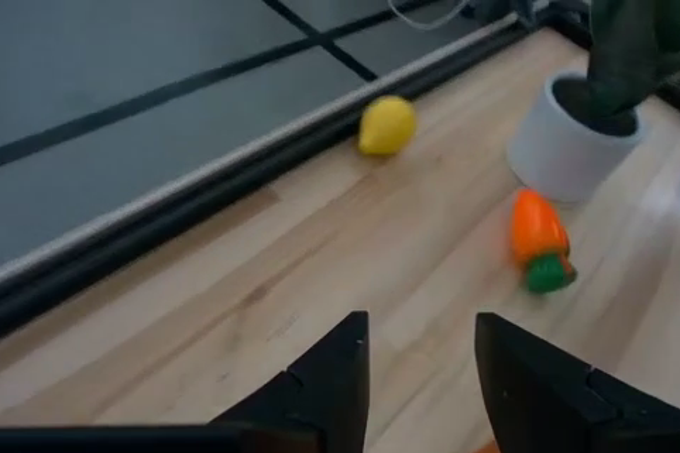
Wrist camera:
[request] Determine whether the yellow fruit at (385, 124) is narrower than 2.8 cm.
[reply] No
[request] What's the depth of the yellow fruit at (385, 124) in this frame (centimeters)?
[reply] Around 36.8 cm
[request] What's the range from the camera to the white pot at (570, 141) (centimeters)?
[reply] Around 36.7 cm
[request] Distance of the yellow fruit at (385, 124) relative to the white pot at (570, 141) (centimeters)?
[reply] Around 15.0 cm
